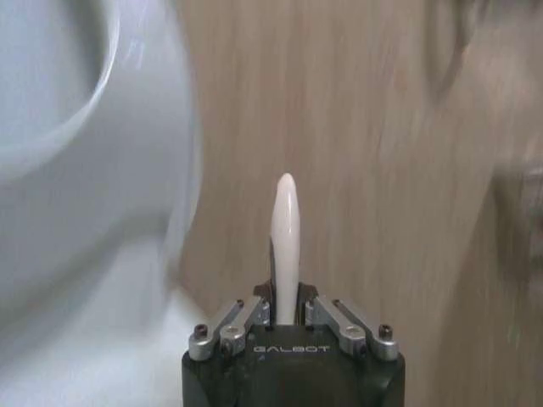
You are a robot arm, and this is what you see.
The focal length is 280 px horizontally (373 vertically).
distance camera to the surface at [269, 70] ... 55.8 cm
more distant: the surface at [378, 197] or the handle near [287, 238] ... The surface at [378, 197]
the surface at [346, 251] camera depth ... 50.4 cm
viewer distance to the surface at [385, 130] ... 47.2 cm
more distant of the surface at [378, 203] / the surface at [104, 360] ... The surface at [378, 203]
